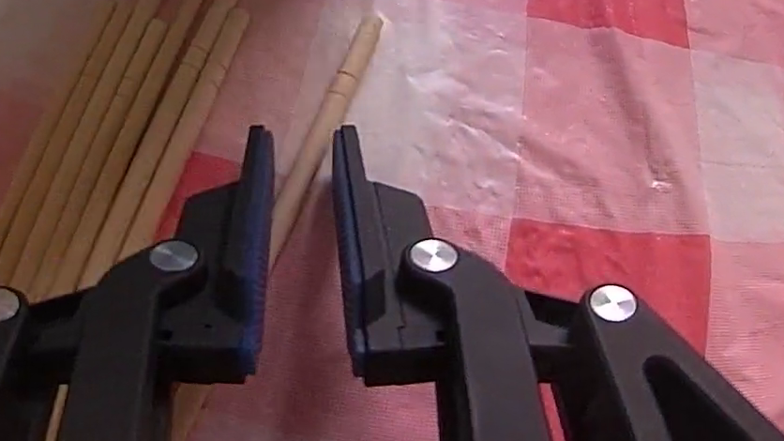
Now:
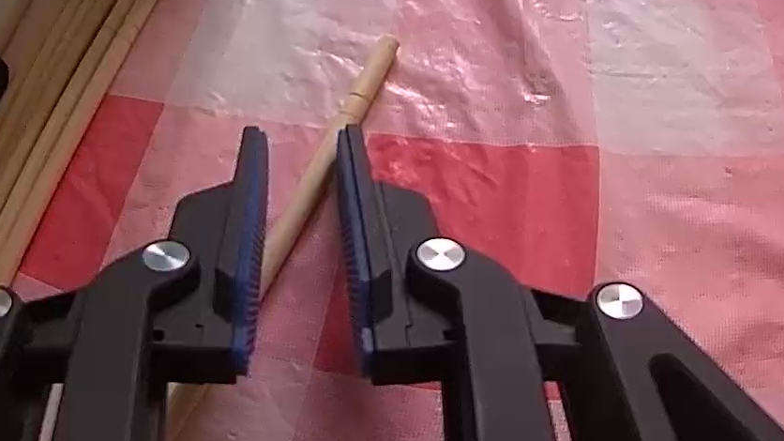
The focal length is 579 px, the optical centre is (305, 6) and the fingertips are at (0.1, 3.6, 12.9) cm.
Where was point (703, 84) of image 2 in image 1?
[783, 175]
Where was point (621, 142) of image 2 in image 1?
[725, 230]
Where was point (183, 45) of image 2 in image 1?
[288, 98]
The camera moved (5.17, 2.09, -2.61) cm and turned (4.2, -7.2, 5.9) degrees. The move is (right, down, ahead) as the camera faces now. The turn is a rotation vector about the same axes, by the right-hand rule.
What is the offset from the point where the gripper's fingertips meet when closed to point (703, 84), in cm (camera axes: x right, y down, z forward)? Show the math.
Match in image 1: (783, 175)
Lens distortion: too large to triangulate
Estimated depth ≈ 12.0 cm
Right of the camera ≈ 10.1 cm
Down from the camera ≈ 2.0 cm
Offset = (right, down, depth) - fingertips = (10.1, 2.0, 12.0) - (0.1, 3.6, 12.9) = (10.0, -1.6, -0.9) cm
Between the fingers? no
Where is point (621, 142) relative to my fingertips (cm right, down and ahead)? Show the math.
Match in image 1: (725, 230)
Lens distortion: too large to triangulate
Estimated depth ≈ 11.8 cm
Right of the camera ≈ 7.4 cm
Down from the camera ≈ 3.2 cm
Offset = (right, down, depth) - fingertips = (7.4, 3.2, 11.8) - (0.1, 3.6, 12.9) = (7.3, -0.4, -1.1) cm
Between the fingers? no
